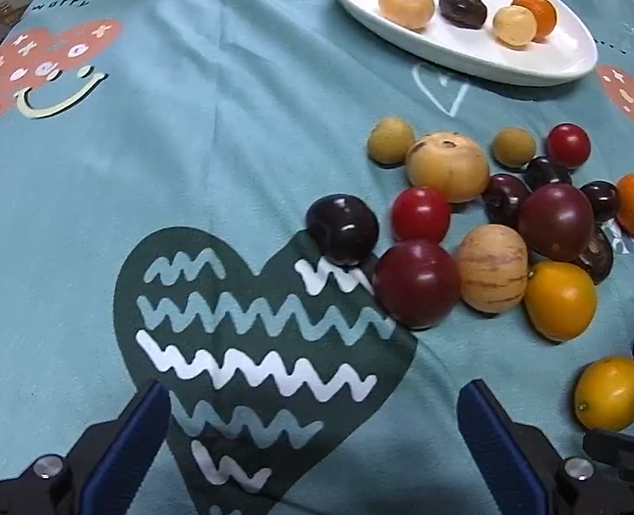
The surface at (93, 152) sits 0.218 meters from the camera.
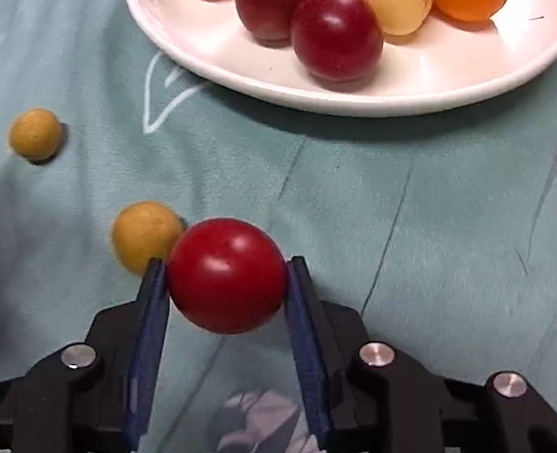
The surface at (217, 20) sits 0.215 meters from the camera.
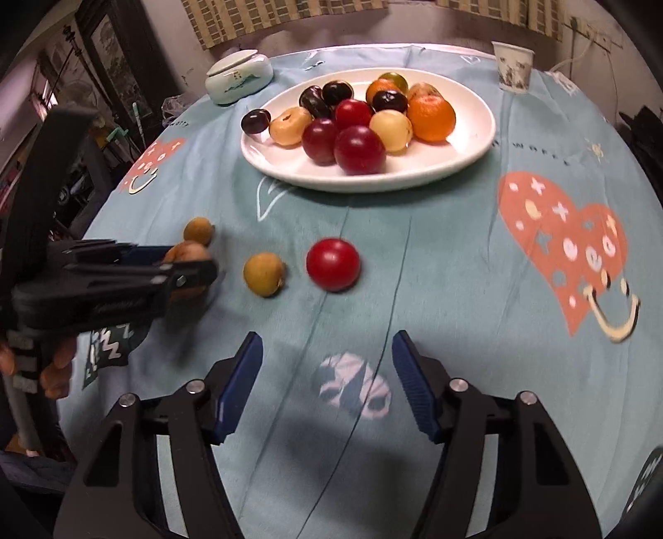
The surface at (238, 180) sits 0.229 meters from the camera.
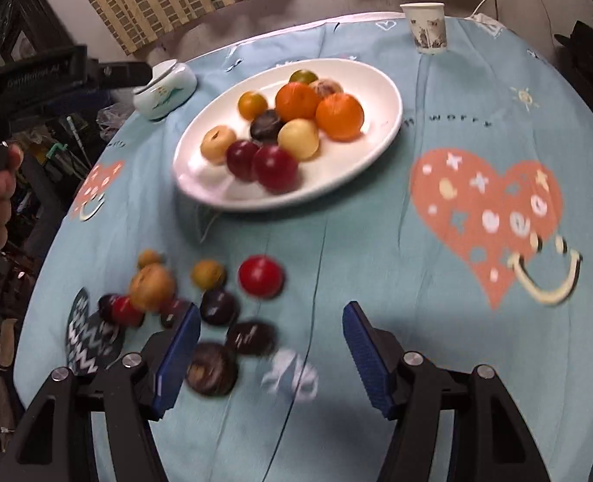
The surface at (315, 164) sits 0.234 meters from the camera.
